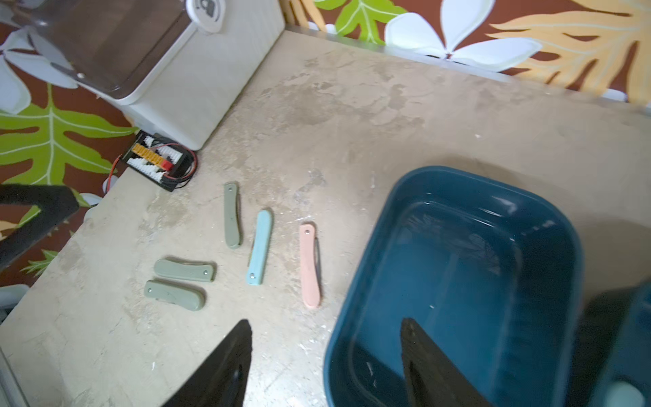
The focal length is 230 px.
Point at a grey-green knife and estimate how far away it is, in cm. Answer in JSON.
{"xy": [232, 214], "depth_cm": 34.2}
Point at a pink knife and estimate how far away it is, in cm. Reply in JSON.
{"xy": [309, 266], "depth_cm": 29.1}
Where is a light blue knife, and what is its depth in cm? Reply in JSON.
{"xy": [259, 246], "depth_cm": 31.7}
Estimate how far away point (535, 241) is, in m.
0.233
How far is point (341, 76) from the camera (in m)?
0.403
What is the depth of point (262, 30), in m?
0.420
